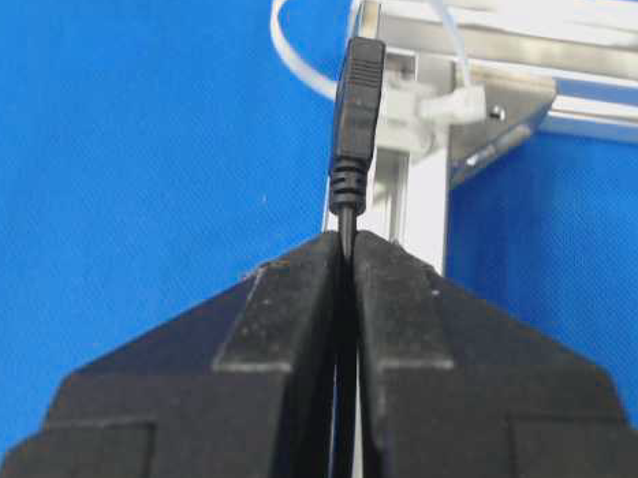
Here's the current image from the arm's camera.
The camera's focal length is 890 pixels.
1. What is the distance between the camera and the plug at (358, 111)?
It's roughly 16.2 cm from the lens.
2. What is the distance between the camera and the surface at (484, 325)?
It's roughly 9.7 cm from the lens.
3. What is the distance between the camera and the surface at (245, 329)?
It's roughly 9.7 cm from the lens.
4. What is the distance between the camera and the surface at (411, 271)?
It's roughly 12.2 cm from the lens.
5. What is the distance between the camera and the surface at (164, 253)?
It's roughly 23.3 cm from the lens.
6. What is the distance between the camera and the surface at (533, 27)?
It's roughly 23.7 cm from the lens.
